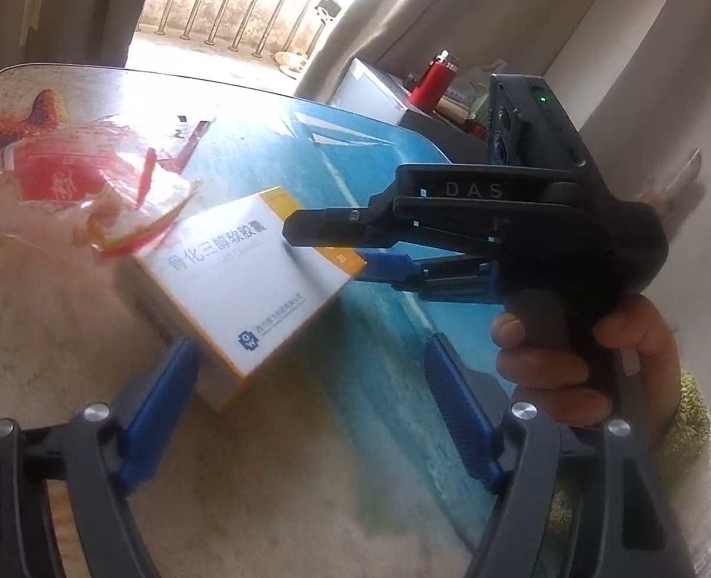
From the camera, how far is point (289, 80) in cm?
173.7

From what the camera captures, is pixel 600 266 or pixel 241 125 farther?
pixel 241 125

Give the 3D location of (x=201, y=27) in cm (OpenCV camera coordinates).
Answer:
(-82.6, -143.7, 149.0)

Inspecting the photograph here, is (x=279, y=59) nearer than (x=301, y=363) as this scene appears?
No

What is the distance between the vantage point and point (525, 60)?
1125 millimetres

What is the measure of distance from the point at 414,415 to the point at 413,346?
1.96 inches

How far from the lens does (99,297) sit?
5.59 inches

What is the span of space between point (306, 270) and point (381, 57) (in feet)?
3.840

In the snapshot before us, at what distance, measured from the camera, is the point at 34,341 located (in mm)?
111

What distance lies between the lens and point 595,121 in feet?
3.504

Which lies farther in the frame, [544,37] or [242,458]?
[544,37]

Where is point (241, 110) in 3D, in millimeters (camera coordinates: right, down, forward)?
(-109, -173, 309)

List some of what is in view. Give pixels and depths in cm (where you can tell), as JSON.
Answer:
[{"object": "crumpled red wrapper", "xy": [75, 191]}, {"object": "red flask", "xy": [435, 76], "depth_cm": 87.2}]

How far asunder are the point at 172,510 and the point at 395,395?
0.134 m

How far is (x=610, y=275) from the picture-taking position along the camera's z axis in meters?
0.119

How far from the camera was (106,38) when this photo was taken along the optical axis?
533 millimetres

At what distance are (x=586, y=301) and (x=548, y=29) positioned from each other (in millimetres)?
1504

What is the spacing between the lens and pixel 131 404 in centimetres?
7.4
